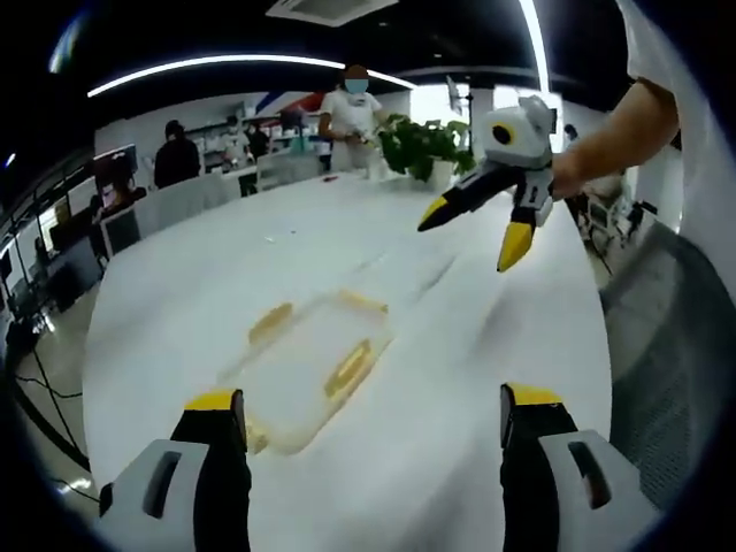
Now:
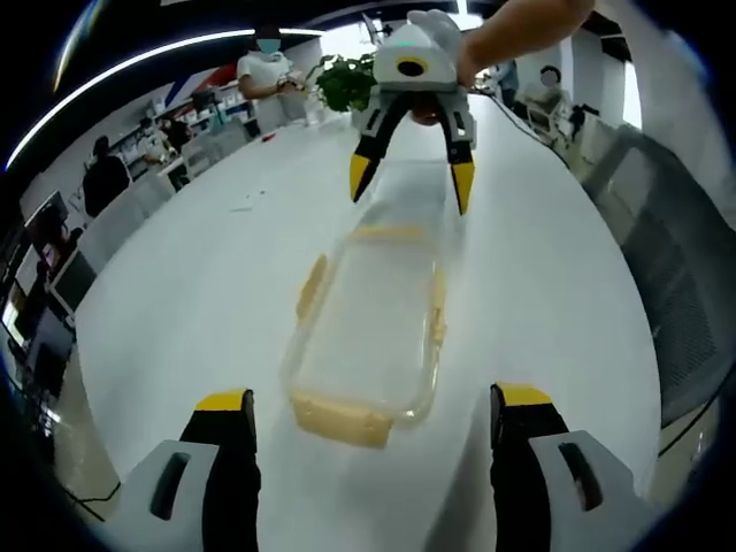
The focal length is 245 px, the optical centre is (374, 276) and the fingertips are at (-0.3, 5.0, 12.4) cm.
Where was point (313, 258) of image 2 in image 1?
[281, 301]
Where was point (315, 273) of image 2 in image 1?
[276, 313]
